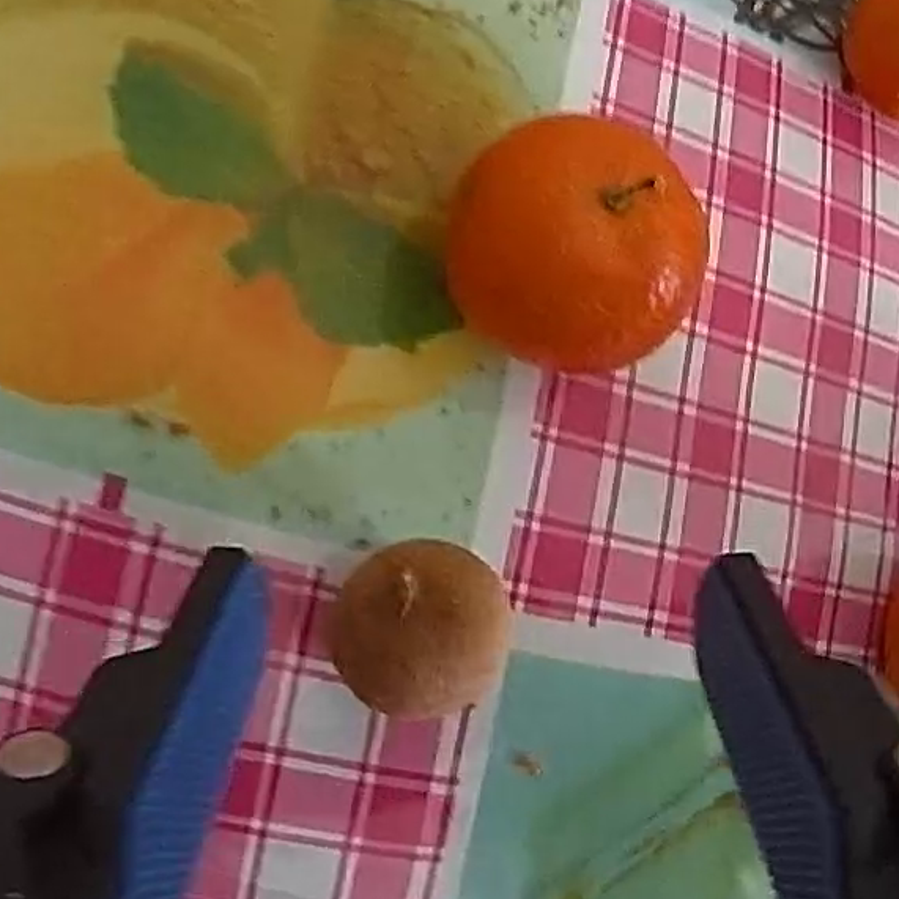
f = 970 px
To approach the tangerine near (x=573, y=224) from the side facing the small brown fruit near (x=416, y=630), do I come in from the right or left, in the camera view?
left
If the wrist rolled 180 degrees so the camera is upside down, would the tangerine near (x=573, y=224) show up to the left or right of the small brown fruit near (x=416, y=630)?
left
